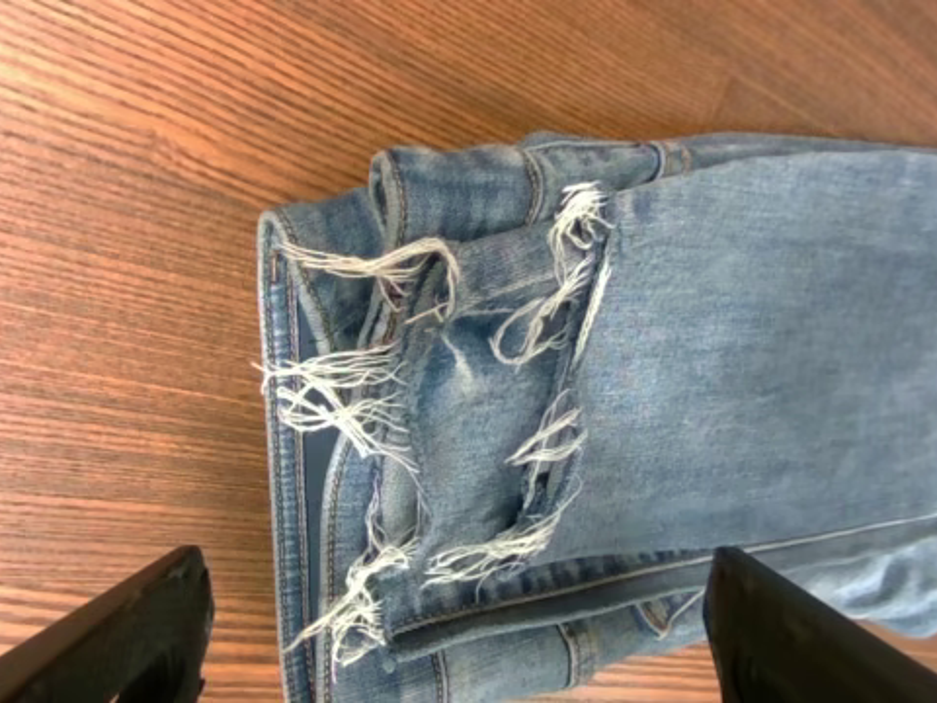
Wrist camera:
fingertips to the jeans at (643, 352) along approach axis (centimetres) = 12.5
the jeans side-to-side offset relative to the gripper (centimetres; count left as positive) = -6.2
